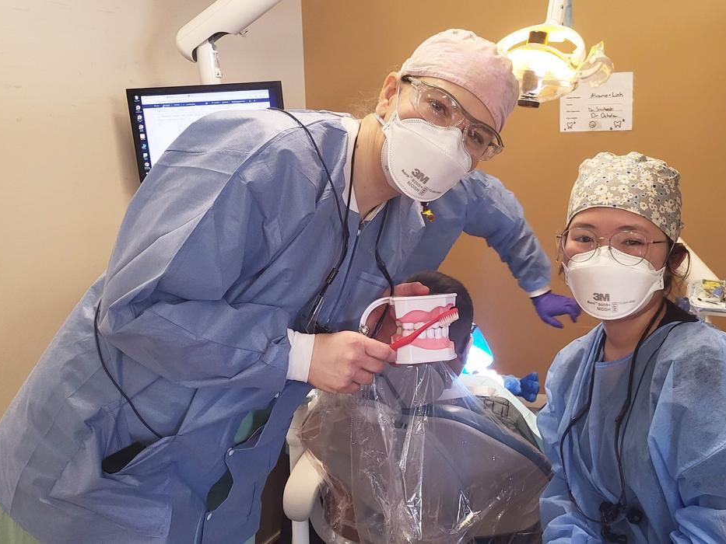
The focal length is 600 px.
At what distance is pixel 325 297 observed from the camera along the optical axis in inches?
40.5

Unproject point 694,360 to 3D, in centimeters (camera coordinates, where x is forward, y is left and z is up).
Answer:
(94, -52, -14)

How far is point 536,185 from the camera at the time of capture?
81.3 inches

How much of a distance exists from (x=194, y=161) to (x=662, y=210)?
2.53 ft

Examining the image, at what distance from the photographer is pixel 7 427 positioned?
1015mm

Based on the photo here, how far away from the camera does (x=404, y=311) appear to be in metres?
0.93

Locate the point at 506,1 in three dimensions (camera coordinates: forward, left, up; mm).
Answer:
(1982, -474, 893)

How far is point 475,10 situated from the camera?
204cm

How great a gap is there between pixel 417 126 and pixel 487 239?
0.81 meters

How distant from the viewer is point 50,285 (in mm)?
1674

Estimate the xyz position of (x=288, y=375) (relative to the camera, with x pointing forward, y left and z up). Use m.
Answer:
(0.93, 0.11, -0.16)

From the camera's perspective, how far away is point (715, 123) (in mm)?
1763

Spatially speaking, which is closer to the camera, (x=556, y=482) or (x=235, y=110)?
(x=235, y=110)

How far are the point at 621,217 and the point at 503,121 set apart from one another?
0.85 ft

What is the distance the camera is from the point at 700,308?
1190 mm

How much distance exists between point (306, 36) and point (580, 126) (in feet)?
3.79

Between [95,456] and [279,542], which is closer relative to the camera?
[95,456]

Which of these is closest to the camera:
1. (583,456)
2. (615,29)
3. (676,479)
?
(676,479)

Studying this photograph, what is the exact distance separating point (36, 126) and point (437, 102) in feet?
3.84

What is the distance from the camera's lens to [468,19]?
205cm

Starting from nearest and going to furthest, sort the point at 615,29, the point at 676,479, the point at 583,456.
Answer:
the point at 676,479 < the point at 583,456 < the point at 615,29

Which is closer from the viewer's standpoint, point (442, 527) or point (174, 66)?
point (442, 527)

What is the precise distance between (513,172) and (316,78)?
0.91 metres
